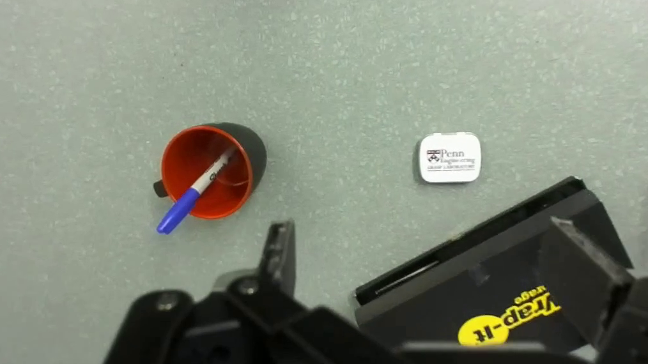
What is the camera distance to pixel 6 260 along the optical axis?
0.598 meters

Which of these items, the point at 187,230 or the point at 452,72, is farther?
the point at 187,230

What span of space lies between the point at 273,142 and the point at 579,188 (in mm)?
307

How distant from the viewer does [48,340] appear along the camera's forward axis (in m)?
0.615

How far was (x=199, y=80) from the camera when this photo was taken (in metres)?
0.503

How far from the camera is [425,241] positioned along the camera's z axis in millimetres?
502

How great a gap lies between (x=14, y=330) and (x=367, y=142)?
52.8 cm

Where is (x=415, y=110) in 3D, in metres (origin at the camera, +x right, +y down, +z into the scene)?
(0.093, -0.073, 0.473)

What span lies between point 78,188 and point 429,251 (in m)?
0.412

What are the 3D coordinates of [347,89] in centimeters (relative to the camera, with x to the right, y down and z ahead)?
(2.4, -9.5, 47.9)

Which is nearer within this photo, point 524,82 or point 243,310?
point 243,310

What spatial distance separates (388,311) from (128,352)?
0.394m

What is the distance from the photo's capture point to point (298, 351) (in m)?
0.088

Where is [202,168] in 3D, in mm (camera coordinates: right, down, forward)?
(-130, -15, 501)

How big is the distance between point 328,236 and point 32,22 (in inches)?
15.83

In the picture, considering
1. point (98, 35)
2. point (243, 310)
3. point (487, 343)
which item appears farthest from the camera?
point (98, 35)

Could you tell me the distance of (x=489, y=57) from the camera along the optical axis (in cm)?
45.1

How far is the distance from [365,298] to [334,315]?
42.6 cm

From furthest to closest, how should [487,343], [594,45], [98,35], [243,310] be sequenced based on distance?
[98,35]
[487,343]
[594,45]
[243,310]

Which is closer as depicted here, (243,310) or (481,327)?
(243,310)

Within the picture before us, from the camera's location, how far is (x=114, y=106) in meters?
0.526

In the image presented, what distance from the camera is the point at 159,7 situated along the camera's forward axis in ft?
1.613

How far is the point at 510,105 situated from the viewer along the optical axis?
1.501 feet
